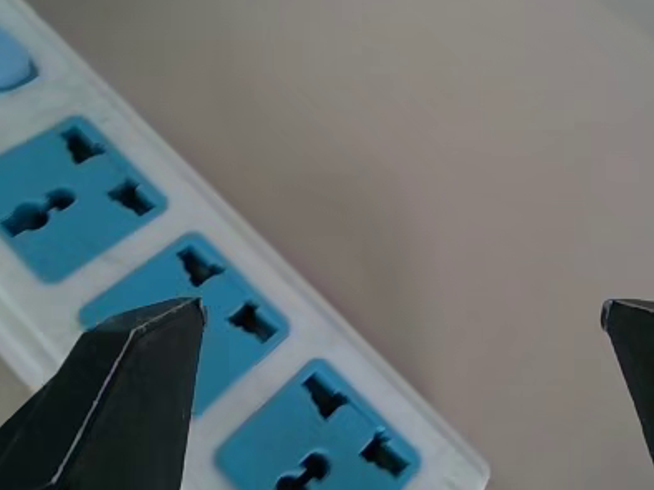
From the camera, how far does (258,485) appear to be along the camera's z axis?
0.130 meters

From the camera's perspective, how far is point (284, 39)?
0.238m

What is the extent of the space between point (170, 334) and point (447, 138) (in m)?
0.161

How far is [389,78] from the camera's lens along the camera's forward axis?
0.782ft

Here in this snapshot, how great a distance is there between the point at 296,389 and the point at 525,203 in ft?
0.383

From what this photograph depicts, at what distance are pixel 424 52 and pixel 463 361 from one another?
12.4 cm

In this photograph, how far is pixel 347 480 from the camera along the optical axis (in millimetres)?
135

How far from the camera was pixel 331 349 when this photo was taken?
0.487 ft

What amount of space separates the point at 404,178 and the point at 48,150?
0.108m

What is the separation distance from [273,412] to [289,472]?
13 millimetres

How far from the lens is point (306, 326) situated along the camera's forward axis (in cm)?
14.9

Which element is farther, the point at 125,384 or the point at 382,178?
the point at 382,178

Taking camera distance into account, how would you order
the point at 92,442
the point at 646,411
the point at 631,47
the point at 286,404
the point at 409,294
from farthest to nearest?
the point at 631,47 > the point at 409,294 > the point at 286,404 > the point at 646,411 > the point at 92,442

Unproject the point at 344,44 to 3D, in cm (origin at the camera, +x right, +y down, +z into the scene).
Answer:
(0.7, -7.4, 24.3)

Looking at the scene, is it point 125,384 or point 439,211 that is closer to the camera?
point 125,384

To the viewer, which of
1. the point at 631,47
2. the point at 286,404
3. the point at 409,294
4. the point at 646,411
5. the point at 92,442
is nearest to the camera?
the point at 92,442

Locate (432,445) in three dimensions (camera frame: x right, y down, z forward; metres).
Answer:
(0.023, 0.044, 0.143)

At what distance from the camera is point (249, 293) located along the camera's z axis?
0.492ft

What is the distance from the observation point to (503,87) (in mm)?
248

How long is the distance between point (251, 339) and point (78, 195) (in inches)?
2.03

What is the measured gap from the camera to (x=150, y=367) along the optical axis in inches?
3.10

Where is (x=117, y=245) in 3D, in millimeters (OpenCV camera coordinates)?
(-46, 0, 148)

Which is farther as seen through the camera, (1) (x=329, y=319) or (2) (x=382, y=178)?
(2) (x=382, y=178)
